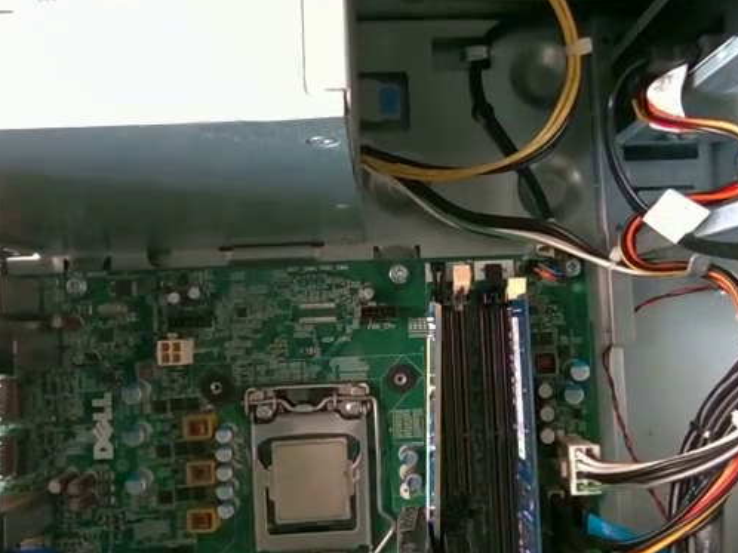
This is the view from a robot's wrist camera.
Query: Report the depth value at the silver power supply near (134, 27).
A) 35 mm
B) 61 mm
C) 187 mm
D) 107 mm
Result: D
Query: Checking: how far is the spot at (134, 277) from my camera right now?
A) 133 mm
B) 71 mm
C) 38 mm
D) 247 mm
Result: D
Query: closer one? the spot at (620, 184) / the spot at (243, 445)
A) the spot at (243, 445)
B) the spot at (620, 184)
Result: B
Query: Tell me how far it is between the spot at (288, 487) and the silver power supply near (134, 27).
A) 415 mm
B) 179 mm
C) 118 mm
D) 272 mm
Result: B
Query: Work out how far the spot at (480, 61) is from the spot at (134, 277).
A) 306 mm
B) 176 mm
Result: B
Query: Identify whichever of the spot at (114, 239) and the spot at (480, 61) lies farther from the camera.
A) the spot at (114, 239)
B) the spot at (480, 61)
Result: B
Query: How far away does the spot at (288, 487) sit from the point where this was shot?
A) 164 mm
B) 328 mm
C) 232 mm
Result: C
